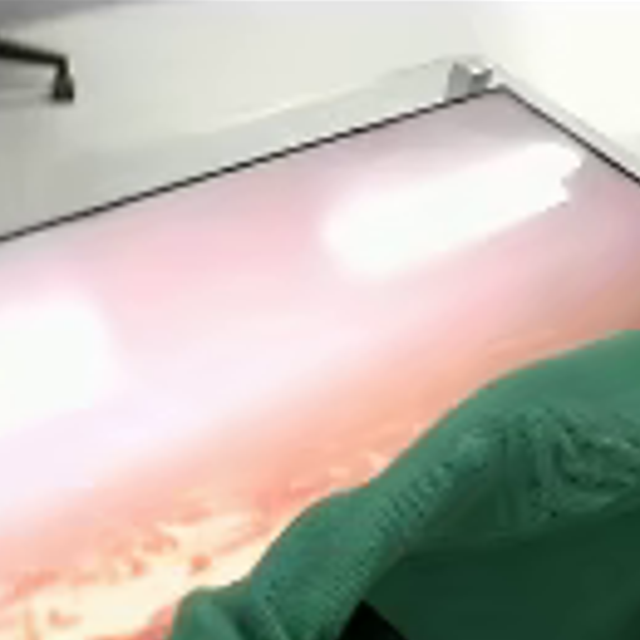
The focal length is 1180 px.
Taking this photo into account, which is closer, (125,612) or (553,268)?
(125,612)

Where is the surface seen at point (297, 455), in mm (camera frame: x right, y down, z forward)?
(-18, 111, 969)

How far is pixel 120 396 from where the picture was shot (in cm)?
99.5

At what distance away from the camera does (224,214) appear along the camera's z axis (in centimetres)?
121.3

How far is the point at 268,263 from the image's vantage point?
1161mm

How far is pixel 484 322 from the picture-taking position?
1.136 meters

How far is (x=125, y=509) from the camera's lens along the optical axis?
90.2cm

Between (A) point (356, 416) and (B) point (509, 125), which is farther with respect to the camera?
(B) point (509, 125)

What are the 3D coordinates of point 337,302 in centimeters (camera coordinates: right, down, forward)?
(1.6, -1.6, 112.9)

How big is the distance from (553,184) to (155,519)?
659 mm

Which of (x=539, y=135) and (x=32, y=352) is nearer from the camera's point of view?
(x=32, y=352)

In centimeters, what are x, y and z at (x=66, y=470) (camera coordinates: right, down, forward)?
(-20.0, 11.8, 92.5)

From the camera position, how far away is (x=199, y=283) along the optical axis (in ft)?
3.691

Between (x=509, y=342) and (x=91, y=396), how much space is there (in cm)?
39.3

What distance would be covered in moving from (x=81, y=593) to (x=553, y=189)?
0.737 metres

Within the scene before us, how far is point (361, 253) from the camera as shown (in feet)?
3.918

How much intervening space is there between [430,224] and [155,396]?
39.2 centimetres

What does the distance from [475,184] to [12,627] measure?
735mm

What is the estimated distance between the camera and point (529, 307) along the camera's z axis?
116.2 centimetres

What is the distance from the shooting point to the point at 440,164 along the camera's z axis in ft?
4.386

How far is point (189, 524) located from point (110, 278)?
0.306 m
